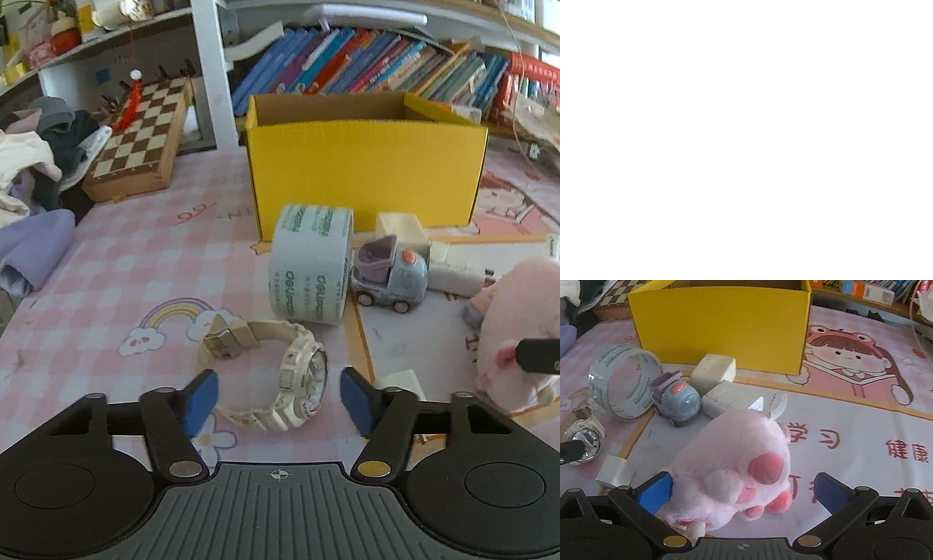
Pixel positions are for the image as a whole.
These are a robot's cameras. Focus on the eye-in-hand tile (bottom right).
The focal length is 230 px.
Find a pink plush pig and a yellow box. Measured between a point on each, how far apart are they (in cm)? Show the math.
Pink plush pig: at (736, 461), depth ~ 13.6 cm
Yellow box: at (725, 320), depth ~ 25.6 cm
Difference across the image ~ 14.5 cm
Depth difference = 25.6 - 13.6 = 12.0 cm
Straight-line distance = sqrt(difference across the image**2 + depth difference**2) = sqrt(14.5**2 + 12.0**2) = 18.8 cm
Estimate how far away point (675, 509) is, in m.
0.14
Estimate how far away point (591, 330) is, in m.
0.46
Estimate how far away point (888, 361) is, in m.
0.33
